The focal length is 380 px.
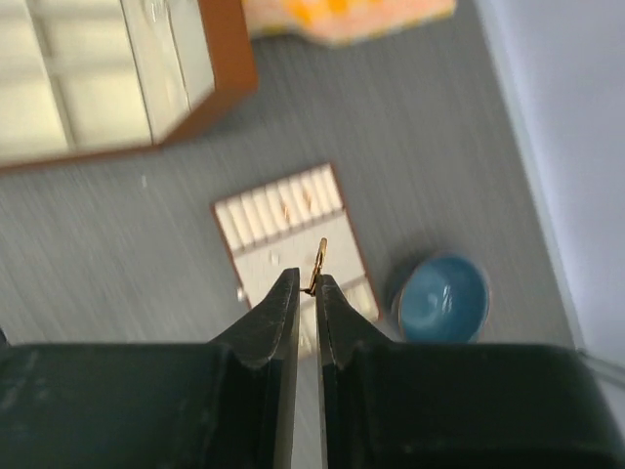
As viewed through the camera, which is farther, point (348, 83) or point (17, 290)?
point (348, 83)

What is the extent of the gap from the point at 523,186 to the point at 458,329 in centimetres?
25.4

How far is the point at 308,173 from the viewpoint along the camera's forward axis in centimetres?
46.2

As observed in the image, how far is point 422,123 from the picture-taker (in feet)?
1.729

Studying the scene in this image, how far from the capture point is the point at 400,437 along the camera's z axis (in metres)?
0.030

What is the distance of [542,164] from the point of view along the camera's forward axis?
59.6 centimetres

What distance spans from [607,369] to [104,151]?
809mm

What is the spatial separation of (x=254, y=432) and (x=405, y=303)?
1.600 feet

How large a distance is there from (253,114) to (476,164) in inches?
12.98

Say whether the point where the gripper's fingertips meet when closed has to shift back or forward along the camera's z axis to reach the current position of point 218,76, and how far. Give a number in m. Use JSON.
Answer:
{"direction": "forward", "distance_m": 0.081}

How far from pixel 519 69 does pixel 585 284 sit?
0.360 metres

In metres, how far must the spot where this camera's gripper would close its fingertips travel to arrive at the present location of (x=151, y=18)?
0.326

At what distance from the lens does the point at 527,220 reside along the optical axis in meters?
0.599

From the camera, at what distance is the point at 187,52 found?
30.4 centimetres

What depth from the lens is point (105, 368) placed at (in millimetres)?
33

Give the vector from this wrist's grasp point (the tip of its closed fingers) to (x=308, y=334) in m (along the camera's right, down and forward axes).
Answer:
(-0.005, 0.108, 0.332)

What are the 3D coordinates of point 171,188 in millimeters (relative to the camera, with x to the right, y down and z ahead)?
(-162, -52, 433)

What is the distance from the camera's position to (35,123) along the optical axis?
38.1 centimetres

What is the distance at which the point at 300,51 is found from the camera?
1.535 feet

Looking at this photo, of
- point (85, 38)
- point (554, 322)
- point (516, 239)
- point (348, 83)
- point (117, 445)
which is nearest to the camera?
point (117, 445)

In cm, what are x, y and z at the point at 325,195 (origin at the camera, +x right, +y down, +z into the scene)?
(1.4, -4.7, 47.0)

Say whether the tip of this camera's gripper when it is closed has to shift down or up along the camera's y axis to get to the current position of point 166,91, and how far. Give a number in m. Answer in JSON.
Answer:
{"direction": "up", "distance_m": 0.155}

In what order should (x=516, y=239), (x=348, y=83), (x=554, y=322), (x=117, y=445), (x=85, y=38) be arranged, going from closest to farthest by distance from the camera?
1. (x=117, y=445)
2. (x=85, y=38)
3. (x=348, y=83)
4. (x=516, y=239)
5. (x=554, y=322)

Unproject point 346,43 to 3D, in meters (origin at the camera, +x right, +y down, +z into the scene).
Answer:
(0.041, -0.242, 0.483)

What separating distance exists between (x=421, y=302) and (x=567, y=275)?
298mm

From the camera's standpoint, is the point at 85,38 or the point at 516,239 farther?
the point at 516,239

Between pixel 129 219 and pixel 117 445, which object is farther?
pixel 129 219
